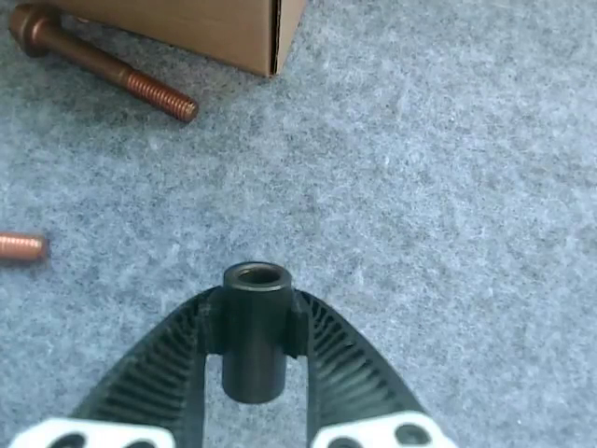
Prompt: How far away does the dark sleeve located at [253, 365] sit from the point where this was shot, in centimetres? Return JSON.
Response: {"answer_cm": 11.1}

Prompt: Let me know whether point [258, 372] is farther from the camera than 28 cm. Return JSON.
Response: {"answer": false}

Prompt: Between the dark sleeve located at [253, 365] and point [538, 35], what's the distance, in centimetres? Return JSON.
Response: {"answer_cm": 17.6}

